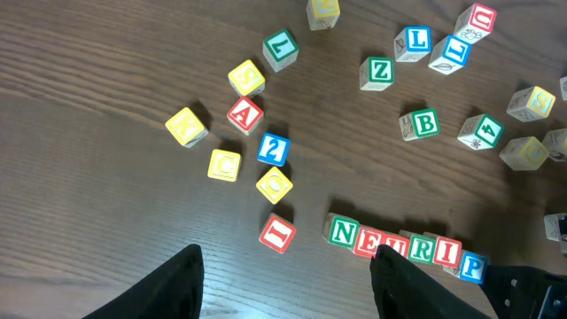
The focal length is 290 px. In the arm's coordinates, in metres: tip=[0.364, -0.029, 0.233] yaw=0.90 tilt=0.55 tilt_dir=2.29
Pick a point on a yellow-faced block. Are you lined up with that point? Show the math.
Yellow-faced block: at (275, 185)
Going straight down, the gripper lands at: (261, 207)
Error right in the picture: about 0.014 m
Error up in the picture: about 0.025 m
Picture right, in the arm's axes = (cos(yaw), sin(yaw)) = (cos(0.90), sin(0.90)) = (0.622, 0.783)
Picture up, in the arm's axes = (-sin(yaw), cos(yaw)) = (-0.783, 0.622)
Move = error right * picture right + error up * picture up = 0.014 * (0.622, 0.783) + 0.025 * (-0.783, 0.622) = (-0.011, 0.027) m
New position = tip + move = (0.364, -0.029) + (-0.011, 0.027) = (0.353, -0.002) m
Length of the move = sqrt((-0.011)^2 + 0.027^2) = 0.029 m
Lined up (within 0.02 m)? 0.029 >= 0.02, so no
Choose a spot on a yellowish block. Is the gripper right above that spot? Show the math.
Yellowish block: at (246, 79)
Going straight down, the gripper lands at: (261, 207)
Error right in the picture: about -0.019 m
Error up in the picture: about 0.138 m
Picture right, in the arm's axes = (cos(yaw), sin(yaw)) = (cos(0.90), sin(0.90)) = (0.622, 0.783)
Picture up, in the arm's axes = (-sin(yaw), cos(yaw)) = (-0.783, 0.622)
Move = error right * picture right + error up * picture up = -0.019 * (0.622, 0.783) + 0.138 * (-0.783, 0.622) = (-0.120, 0.071) m
New position = tip + move = (0.364, -0.029) + (-0.120, 0.071) = (0.244, 0.042) m
Length of the move = sqrt((-0.120)^2 + 0.071^2) = 0.139 m
Lined up (within 0.02 m)? 0.139 >= 0.02, so no
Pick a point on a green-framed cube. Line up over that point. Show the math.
Green-framed cube: at (280, 50)
Going straight down, the gripper lands at: (261, 207)
Error right in the picture: about 0.017 m
Error up in the picture: about 0.173 m
Picture right, in the arm's axes = (cos(yaw), sin(yaw)) = (cos(0.90), sin(0.90)) = (0.622, 0.783)
Picture up, in the arm's axes = (-sin(yaw), cos(yaw)) = (-0.783, 0.622)
Move = error right * picture right + error up * picture up = 0.017 * (0.622, 0.783) + 0.173 * (-0.783, 0.622) = (-0.125, 0.121) m
New position = tip + move = (0.364, -0.029) + (-0.125, 0.121) = (0.239, 0.092) m
Length of the move = sqrt((-0.125)^2 + 0.121^2) = 0.174 m
Lined up already (within 0.02 m)? 0.174 >= 0.02, so no
